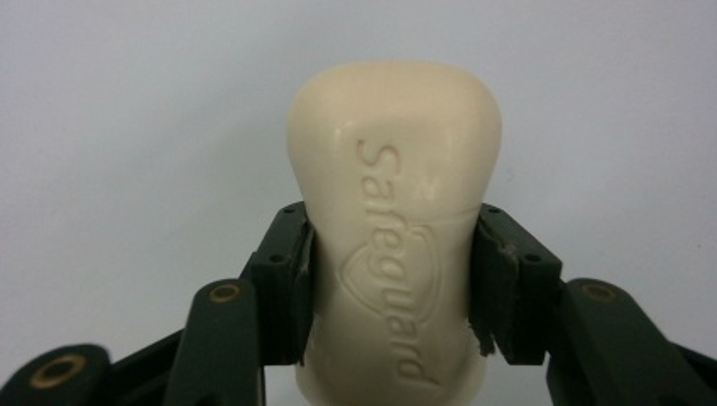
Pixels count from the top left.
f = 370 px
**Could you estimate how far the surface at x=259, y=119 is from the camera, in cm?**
About 17.6 cm from the camera.

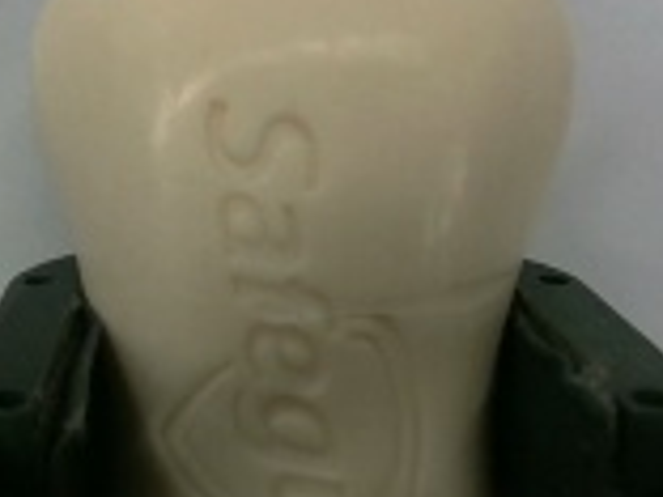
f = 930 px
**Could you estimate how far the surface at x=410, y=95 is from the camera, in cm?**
About 7.6 cm from the camera.

